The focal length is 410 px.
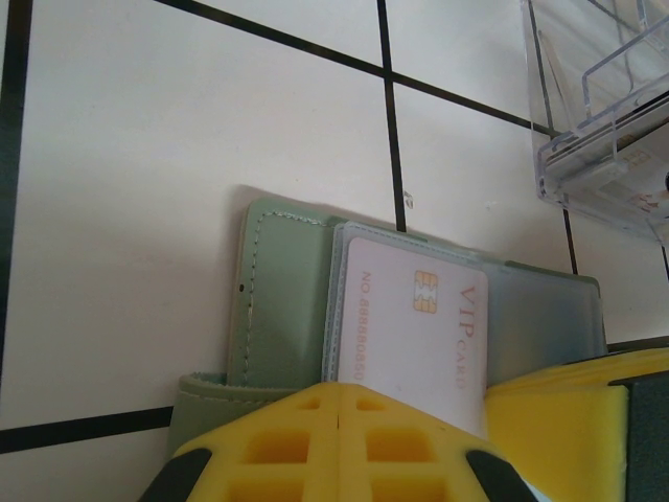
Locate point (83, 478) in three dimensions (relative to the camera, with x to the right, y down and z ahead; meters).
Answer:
(-0.047, 0.042, 0.077)

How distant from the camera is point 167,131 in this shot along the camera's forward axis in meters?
0.097

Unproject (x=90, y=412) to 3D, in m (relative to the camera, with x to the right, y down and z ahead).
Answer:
(-0.047, 0.031, 0.079)

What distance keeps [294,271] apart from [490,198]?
0.091 metres

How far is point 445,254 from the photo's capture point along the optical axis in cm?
12.3

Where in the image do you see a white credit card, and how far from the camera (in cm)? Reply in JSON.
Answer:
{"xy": [418, 325], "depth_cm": 11.3}

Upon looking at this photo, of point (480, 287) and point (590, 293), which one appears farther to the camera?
point (590, 293)

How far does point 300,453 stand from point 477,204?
0.113 metres

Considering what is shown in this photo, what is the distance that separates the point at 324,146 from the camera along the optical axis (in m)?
0.120

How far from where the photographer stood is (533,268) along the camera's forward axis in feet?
0.523

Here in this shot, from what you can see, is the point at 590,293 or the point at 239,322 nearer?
the point at 239,322

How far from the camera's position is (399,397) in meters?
0.106

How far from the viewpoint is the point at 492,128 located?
16.6 cm

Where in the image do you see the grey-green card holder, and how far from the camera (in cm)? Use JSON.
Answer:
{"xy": [283, 303], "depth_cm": 10.1}

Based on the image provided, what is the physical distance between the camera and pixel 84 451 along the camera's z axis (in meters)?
0.078

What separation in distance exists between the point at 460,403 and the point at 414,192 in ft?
0.217

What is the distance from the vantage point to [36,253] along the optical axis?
0.259 feet

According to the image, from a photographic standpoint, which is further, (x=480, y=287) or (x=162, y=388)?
(x=480, y=287)
